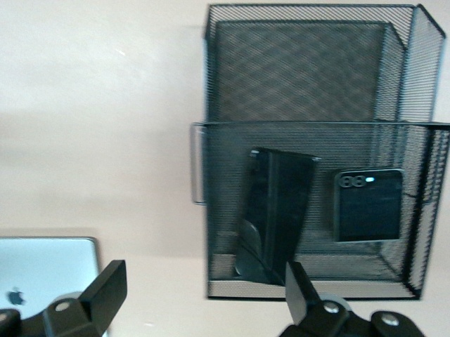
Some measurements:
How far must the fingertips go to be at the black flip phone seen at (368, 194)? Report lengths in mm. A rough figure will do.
The gap is 208 millimetres.
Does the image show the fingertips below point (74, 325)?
No.
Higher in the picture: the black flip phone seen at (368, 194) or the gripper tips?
In the picture, the black flip phone seen at (368, 194) appears higher than the gripper tips.
